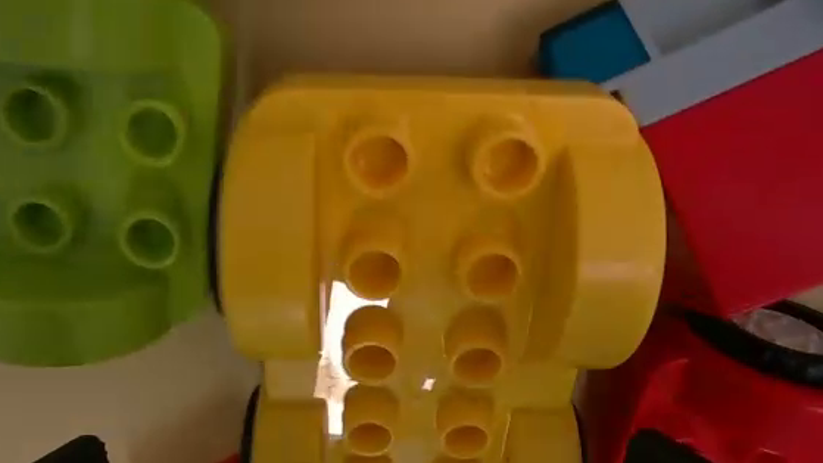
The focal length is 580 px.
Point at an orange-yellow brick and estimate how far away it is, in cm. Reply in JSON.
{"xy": [488, 205], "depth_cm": 8.1}
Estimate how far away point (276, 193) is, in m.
0.075
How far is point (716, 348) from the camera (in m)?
0.101
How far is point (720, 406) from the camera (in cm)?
10.0
